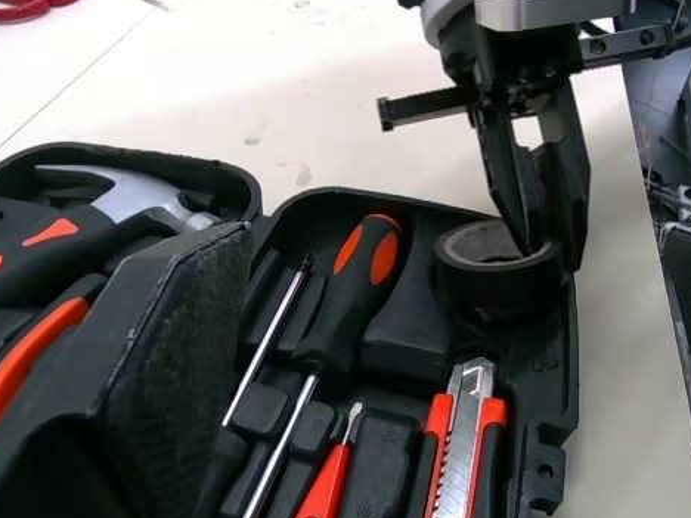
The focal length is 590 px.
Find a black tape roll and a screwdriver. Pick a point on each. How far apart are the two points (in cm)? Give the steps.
Black tape roll: at (489, 281), depth: about 22.6 cm
Screwdriver: at (363, 278), depth: about 24.3 cm
Offset in the image plane: about 5.1 cm
Depth offset = 24.3 - 22.6 = 1.7 cm
Straight-line distance = sqrt(offset in the image plane^2 + depth offset^2) = sqrt(5.1^2 + 1.7^2) = 5.4 cm
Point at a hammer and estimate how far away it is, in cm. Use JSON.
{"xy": [19, 267], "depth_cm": 22.2}
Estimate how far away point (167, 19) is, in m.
0.493
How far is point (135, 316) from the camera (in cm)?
6.2
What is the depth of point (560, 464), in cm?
19.3
